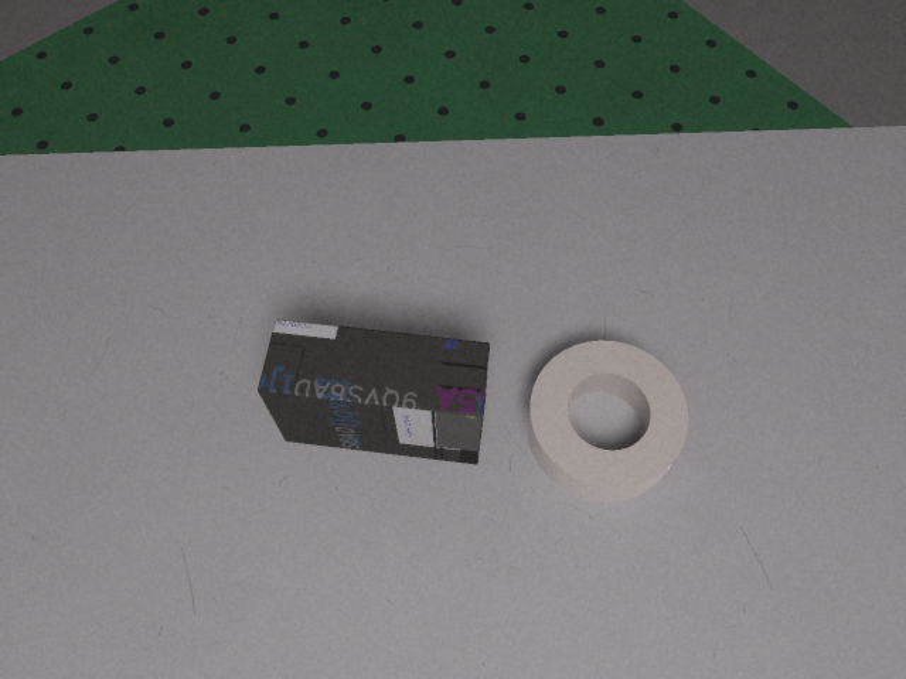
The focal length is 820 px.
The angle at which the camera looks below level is 63°.
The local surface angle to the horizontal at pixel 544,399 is 0°.
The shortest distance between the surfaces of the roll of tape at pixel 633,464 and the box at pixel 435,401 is 1.8 cm.
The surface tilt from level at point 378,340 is 0°.
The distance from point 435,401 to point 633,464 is 8.2 cm.
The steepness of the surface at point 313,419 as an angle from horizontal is 90°.
